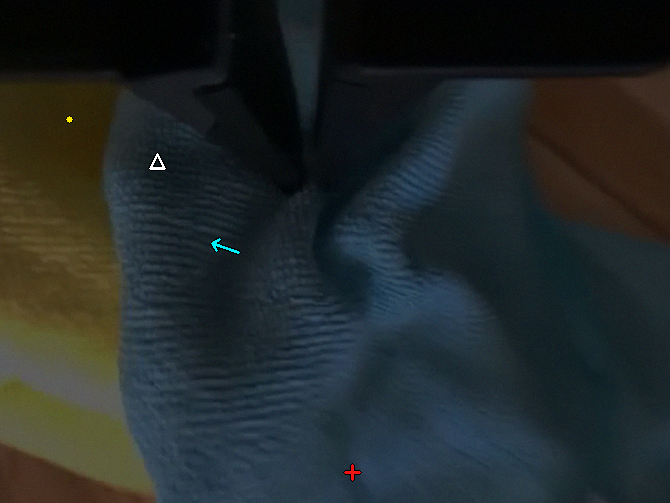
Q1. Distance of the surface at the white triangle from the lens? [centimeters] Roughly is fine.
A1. 10

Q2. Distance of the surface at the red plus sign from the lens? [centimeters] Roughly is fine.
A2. 11

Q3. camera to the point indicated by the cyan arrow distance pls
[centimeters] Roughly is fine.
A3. 10

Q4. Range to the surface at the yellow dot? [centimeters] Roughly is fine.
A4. 11

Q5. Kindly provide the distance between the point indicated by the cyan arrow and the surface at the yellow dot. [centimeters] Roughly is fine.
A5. 5

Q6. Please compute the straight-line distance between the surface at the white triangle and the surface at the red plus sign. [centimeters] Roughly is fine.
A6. 9

